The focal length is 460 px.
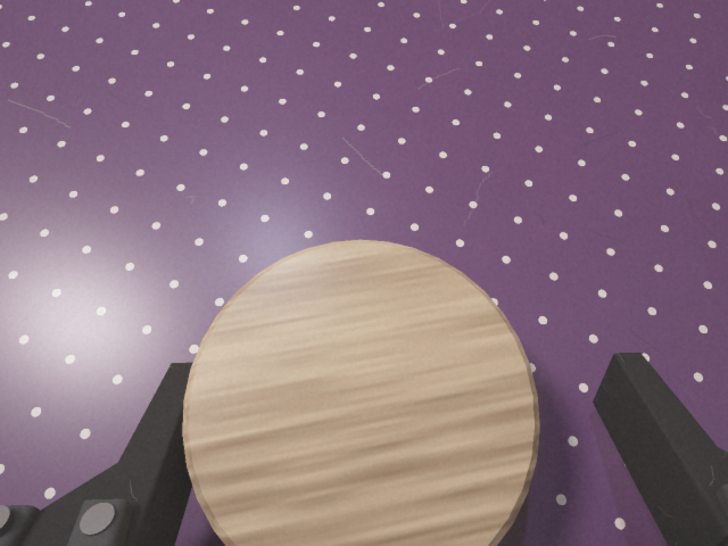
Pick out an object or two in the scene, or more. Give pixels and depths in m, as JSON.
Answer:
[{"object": "cylinder", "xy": [361, 405], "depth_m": 0.081}]

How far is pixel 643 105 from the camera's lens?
0.146 m

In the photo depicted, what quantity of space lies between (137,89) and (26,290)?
6.8 centimetres

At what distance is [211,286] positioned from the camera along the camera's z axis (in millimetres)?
119

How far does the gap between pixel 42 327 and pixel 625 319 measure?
0.478 ft

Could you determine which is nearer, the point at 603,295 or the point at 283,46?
the point at 603,295

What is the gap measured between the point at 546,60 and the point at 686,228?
0.225 ft

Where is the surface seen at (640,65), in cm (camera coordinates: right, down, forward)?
(9.1, -6.8, 15.3)

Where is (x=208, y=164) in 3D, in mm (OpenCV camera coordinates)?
(-45, -31, 133)

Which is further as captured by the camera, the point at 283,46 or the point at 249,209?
the point at 283,46

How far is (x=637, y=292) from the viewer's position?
0.399ft

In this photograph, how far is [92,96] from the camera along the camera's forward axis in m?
0.141

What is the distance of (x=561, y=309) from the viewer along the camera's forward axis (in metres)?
0.119

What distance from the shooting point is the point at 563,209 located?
0.428 ft

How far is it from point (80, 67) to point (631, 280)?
0.175 meters

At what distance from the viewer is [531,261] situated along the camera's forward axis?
0.407 ft

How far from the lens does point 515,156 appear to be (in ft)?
0.450

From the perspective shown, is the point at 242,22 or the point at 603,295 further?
the point at 242,22
